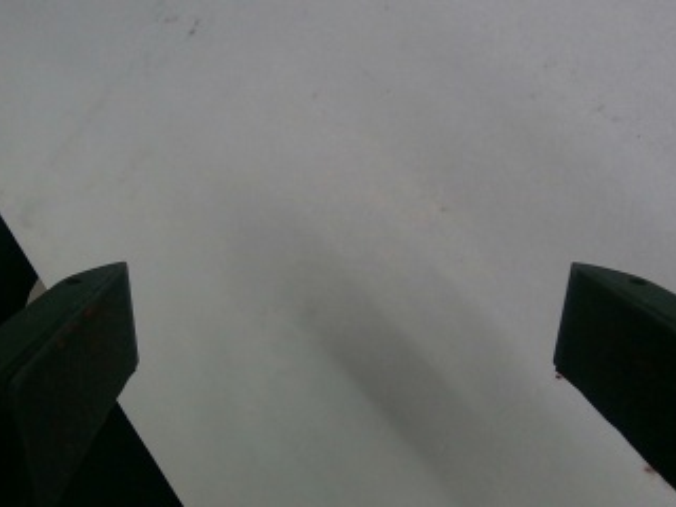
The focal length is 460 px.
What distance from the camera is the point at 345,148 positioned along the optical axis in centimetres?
17.0

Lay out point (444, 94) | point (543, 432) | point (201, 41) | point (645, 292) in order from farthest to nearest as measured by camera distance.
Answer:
point (201, 41) > point (444, 94) > point (543, 432) > point (645, 292)

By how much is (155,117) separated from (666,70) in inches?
7.26

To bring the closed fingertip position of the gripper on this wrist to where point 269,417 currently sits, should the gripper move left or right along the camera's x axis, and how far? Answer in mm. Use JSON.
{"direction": "left", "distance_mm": 24}

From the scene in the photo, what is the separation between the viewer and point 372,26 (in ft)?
0.57

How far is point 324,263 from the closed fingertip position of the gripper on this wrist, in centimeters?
5.4

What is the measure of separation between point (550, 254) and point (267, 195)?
10.0 centimetres

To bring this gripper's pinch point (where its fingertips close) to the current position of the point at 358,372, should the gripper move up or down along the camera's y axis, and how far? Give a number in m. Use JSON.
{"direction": "down", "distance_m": 0.035}

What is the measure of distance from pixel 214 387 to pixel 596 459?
0.13 meters

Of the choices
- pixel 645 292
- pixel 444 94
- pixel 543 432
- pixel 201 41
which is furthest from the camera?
pixel 201 41

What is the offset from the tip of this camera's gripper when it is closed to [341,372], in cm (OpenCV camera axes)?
(0.1, 3.5, 4.7)

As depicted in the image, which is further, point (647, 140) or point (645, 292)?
point (647, 140)

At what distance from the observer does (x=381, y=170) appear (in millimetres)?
167

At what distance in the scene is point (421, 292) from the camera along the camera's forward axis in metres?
0.16

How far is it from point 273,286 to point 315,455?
61 millimetres

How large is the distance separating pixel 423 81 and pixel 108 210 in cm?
13.6

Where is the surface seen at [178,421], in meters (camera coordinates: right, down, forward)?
(-0.060, 0.063, 0.169)

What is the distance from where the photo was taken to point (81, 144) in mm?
195

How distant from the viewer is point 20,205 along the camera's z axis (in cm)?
19.7

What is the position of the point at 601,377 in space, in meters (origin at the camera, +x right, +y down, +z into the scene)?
(0.046, 0.022, 0.084)

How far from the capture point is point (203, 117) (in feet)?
0.60

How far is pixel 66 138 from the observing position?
0.20 m

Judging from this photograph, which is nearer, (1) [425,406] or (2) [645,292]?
(2) [645,292]

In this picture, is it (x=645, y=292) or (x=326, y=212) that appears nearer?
(x=645, y=292)

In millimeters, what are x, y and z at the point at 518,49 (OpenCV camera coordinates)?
(62, -70, 163)

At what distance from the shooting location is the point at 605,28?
0.519ft

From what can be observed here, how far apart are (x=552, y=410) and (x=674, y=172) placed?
82mm
